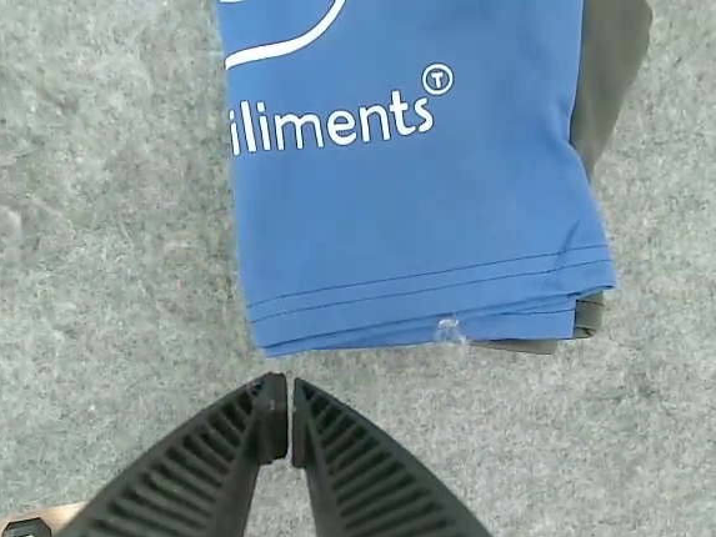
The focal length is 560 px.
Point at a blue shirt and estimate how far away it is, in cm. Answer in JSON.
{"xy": [414, 199], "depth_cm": 22.8}
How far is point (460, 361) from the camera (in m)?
0.28
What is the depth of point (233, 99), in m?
0.22
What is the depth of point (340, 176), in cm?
22.5
